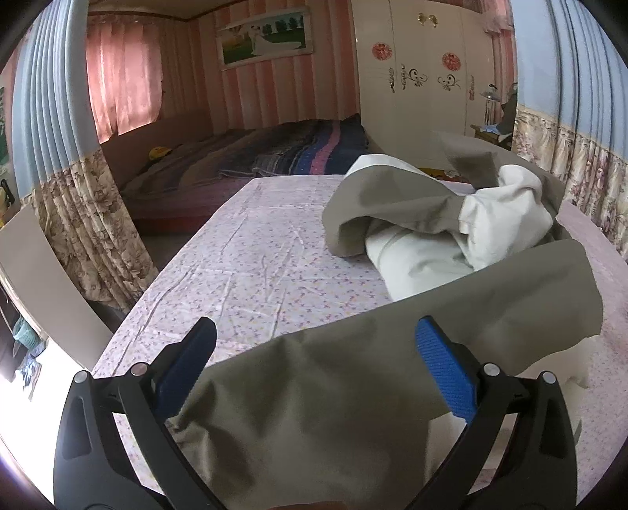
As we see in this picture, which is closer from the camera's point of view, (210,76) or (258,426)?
(258,426)

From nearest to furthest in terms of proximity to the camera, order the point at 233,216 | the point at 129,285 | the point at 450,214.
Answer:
the point at 450,214 < the point at 233,216 < the point at 129,285

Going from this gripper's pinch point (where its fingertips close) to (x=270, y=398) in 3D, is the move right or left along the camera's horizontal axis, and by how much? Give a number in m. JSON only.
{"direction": "left", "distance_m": 0.030}

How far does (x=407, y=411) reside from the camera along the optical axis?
121mm

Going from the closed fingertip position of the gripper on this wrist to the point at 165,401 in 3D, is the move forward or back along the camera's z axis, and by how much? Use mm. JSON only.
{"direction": "back", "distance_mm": 75}

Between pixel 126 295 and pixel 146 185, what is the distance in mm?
1013

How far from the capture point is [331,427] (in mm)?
122

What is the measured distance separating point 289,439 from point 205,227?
1.323 feet

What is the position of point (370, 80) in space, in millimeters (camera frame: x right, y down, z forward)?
(575, -1772, 2006)

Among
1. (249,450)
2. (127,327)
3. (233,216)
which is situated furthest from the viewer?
(233,216)

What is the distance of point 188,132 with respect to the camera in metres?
2.628

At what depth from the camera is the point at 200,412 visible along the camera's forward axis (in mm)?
141

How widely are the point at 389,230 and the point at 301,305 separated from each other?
4.91 inches

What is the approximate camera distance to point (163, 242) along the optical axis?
1.726m

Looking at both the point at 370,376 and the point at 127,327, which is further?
the point at 127,327

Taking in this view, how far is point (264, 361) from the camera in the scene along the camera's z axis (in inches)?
6.02

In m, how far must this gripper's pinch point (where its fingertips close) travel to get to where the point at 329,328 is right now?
0.032

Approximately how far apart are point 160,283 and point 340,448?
0.328m

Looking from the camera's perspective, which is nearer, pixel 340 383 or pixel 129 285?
pixel 340 383

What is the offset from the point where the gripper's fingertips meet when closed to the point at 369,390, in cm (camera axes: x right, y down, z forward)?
(3.5, 5.4, 0.3)

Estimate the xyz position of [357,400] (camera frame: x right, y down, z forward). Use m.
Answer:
(0.027, 0.094, 0.131)

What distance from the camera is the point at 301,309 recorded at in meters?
0.260

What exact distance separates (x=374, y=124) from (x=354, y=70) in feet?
2.998

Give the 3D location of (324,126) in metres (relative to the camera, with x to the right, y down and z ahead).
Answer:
(0.104, -1.348, 2.373)

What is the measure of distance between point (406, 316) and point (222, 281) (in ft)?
0.785

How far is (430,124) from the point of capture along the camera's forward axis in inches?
84.24

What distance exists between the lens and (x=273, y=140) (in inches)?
76.30
